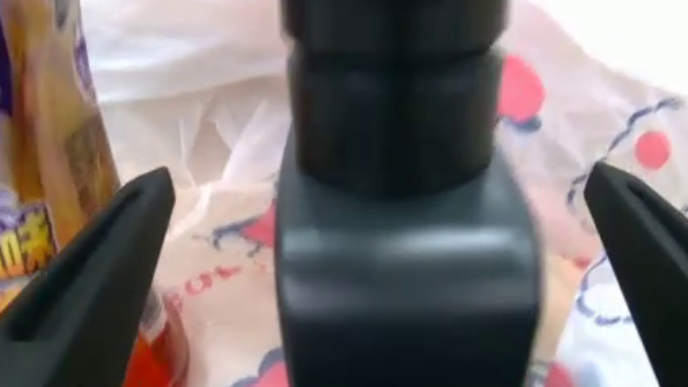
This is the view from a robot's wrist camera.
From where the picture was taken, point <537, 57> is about 15 cm away.
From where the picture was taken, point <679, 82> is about 12 cm away.
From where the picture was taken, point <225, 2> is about 20 cm away.
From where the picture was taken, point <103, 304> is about 8 cm away.
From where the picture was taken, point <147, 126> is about 24 cm away.
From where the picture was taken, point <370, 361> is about 7 cm away.
